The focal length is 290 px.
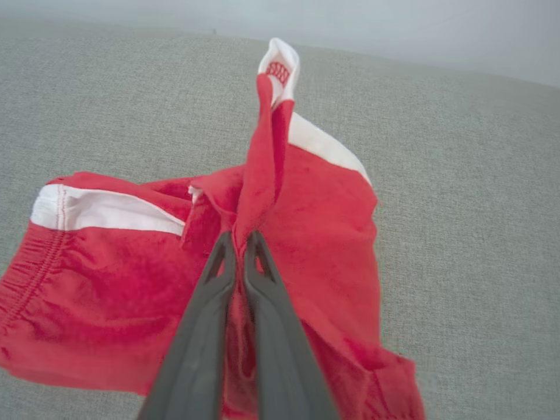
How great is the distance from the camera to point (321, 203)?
0.176 m

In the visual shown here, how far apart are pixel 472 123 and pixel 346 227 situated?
7.73 inches

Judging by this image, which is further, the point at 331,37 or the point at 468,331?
the point at 331,37

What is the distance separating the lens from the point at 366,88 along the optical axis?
287 mm

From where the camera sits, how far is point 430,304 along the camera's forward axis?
20.0 centimetres

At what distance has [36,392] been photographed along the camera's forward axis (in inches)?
5.97

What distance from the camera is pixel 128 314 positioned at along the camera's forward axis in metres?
0.141

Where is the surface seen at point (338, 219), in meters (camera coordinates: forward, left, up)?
(0.176, -0.035, -0.006)

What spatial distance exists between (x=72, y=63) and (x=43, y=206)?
194 millimetres

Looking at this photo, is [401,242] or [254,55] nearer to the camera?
[401,242]

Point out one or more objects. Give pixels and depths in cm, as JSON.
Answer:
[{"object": "red shorts", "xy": [109, 274], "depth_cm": 14.5}]

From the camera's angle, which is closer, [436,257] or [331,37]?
[436,257]

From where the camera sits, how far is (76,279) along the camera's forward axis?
14.0cm

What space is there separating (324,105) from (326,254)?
6.14 inches

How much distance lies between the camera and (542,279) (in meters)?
0.221

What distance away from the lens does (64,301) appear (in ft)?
0.438

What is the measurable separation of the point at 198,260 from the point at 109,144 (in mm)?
139

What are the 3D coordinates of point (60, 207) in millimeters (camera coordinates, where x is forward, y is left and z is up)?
(145, 121, 2)
